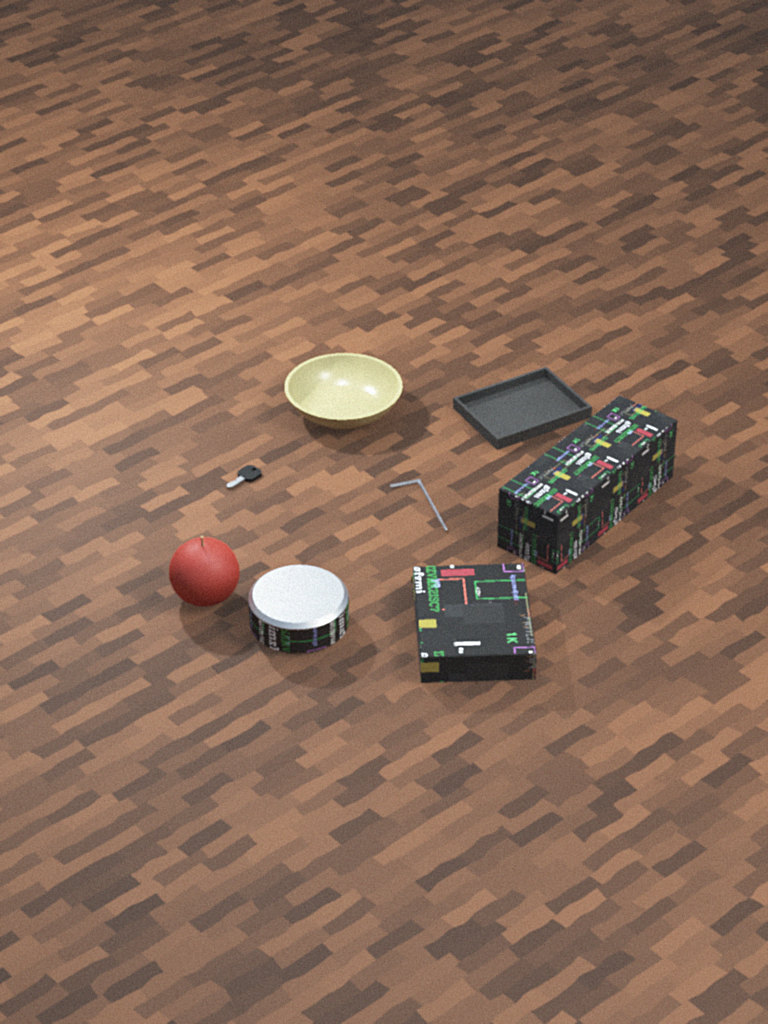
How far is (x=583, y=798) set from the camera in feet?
6.205

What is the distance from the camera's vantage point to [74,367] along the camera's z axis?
2380 millimetres

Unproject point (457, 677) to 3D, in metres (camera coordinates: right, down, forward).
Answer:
(0.061, 0.137, 1.998)

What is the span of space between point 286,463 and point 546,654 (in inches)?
14.06

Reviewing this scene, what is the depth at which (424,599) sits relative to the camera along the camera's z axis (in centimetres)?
204.3

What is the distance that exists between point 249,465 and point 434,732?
399 mm

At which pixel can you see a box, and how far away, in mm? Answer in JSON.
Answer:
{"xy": [473, 623], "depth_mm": 2017}

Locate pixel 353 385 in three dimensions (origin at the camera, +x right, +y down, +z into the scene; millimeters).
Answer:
(-30, -123, 2340)

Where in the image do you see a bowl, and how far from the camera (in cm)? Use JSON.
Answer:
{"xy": [343, 389], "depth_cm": 233.8}

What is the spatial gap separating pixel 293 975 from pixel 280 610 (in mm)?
375

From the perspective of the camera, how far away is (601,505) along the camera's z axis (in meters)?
2.134

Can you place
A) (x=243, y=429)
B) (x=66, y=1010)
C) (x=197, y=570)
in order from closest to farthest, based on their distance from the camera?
1. (x=66, y=1010)
2. (x=197, y=570)
3. (x=243, y=429)

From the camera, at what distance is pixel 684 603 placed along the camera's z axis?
2083mm

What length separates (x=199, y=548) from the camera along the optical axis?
205.6 cm

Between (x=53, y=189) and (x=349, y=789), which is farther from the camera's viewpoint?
(x=53, y=189)

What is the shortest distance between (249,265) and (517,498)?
0.562 m

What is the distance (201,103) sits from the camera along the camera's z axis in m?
2.822

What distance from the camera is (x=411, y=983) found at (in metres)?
1.740

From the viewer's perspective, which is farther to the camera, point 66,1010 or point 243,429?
point 243,429
